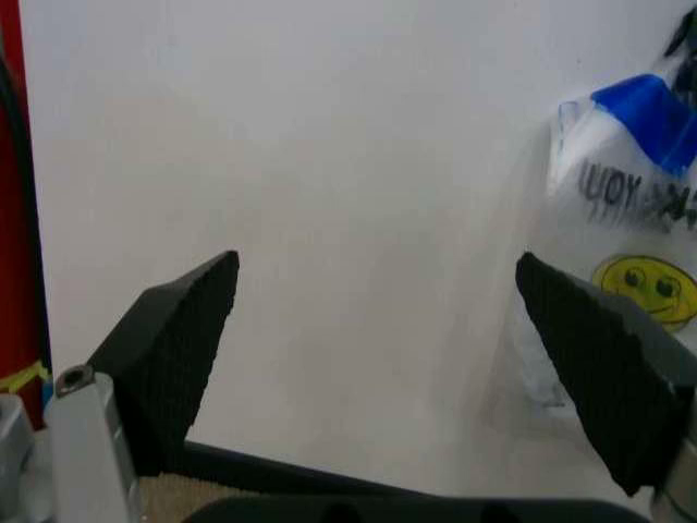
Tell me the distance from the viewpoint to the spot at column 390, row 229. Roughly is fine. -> 18 in
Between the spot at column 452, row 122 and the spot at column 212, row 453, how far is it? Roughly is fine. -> 20 in
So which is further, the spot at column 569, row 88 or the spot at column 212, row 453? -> the spot at column 212, row 453
